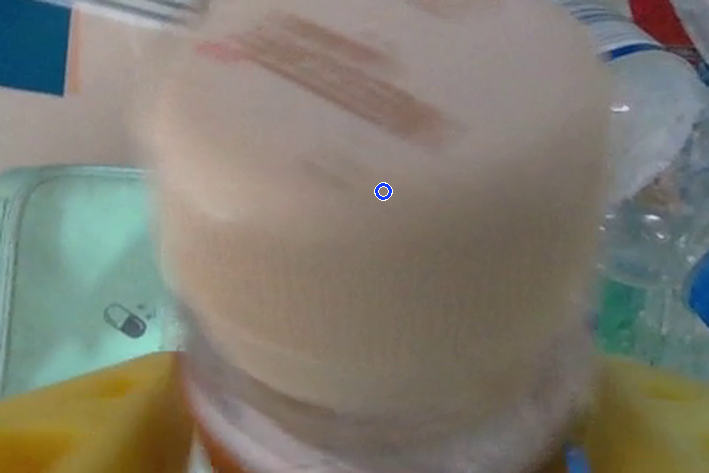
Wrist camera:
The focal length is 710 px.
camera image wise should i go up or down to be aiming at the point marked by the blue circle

In the picture, up.

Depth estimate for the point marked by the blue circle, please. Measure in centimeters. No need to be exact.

Estimated at 6 cm.

